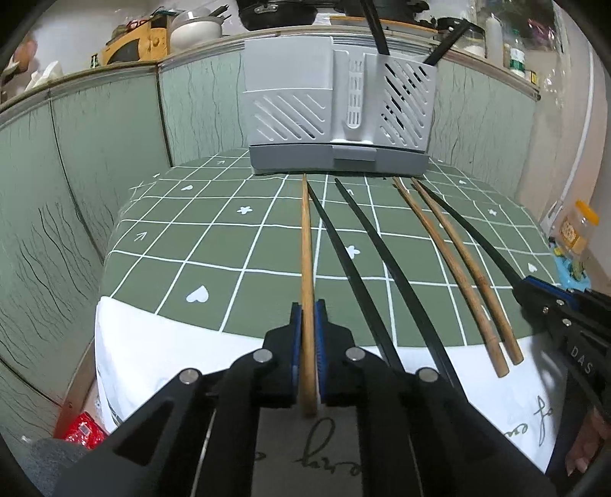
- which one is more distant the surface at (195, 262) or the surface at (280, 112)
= surface at (280, 112)
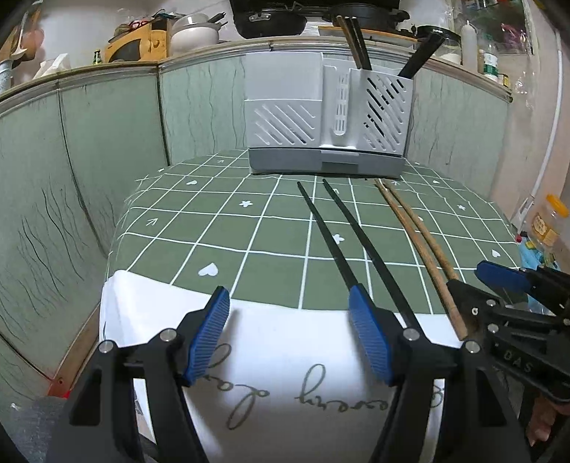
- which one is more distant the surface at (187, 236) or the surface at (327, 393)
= surface at (187, 236)
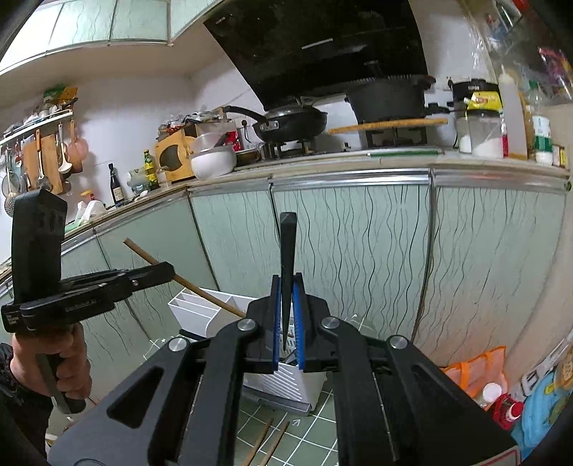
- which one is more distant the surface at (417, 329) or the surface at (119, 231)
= surface at (119, 231)
